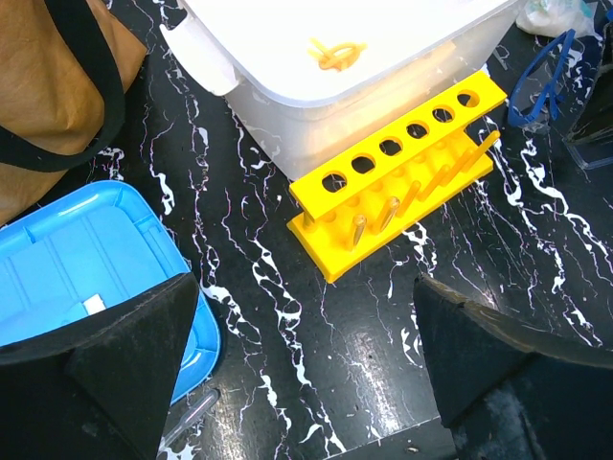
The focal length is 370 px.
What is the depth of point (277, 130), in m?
0.334
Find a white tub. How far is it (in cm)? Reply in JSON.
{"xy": [243, 48], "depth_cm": 25.7}
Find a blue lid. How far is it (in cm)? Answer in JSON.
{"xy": [92, 249], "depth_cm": 38.0}
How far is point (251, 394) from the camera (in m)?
0.346
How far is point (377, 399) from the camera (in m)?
0.347
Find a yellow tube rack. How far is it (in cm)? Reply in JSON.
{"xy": [420, 150], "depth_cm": 33.4}
